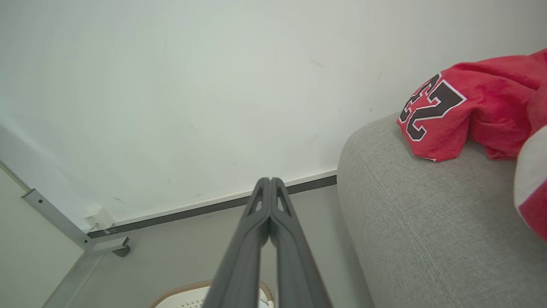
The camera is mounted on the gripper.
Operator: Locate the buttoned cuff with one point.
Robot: no buttoned cuff in this image
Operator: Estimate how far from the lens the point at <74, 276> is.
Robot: 75.3 centimetres
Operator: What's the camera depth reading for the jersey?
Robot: 21.0 centimetres
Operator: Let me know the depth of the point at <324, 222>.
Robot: 67.6 centimetres
